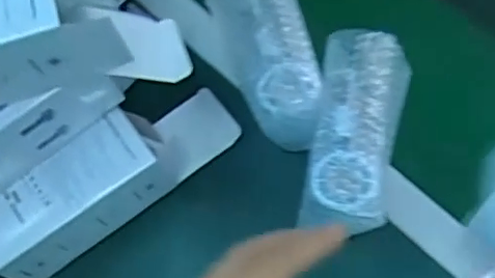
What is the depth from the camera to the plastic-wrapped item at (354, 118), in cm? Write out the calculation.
Edge pixels: (381, 30), (349, 231)
Physical size across the line of sight ≈ 18.7 cm
Size in the image = √((381 − 349)² + (231 − 30)²) = 204 px
Focal length ≈ 620 px
Distance = focal length × physical size / size in the image = 620 × 18.7 / 204 = 56.8 cm
